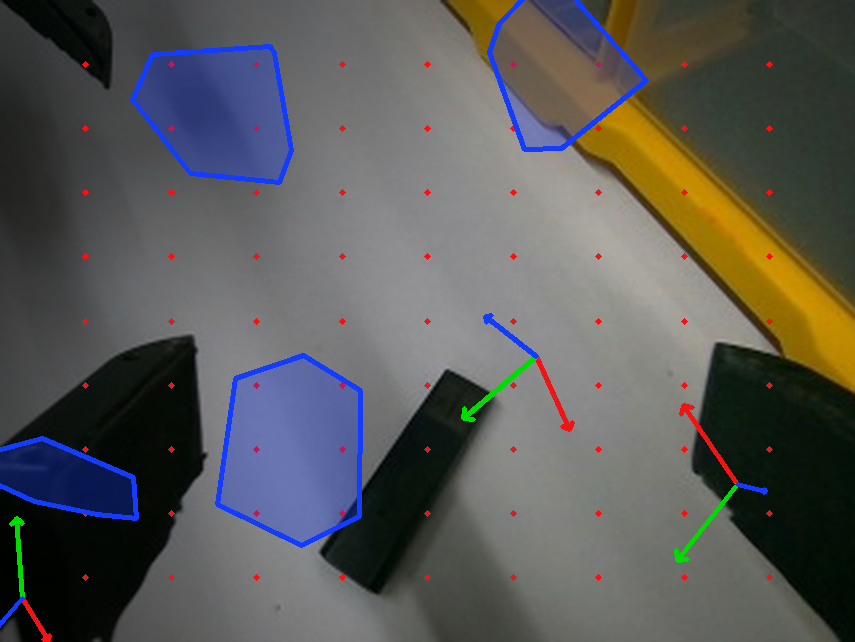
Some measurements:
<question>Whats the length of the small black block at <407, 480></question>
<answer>6.1 centimeters</answer>
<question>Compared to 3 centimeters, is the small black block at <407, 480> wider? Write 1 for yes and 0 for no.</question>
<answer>0</answer>
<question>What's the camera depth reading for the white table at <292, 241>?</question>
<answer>20.6 centimeters</answer>
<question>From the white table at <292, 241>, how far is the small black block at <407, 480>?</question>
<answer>9.5 centimeters</answer>
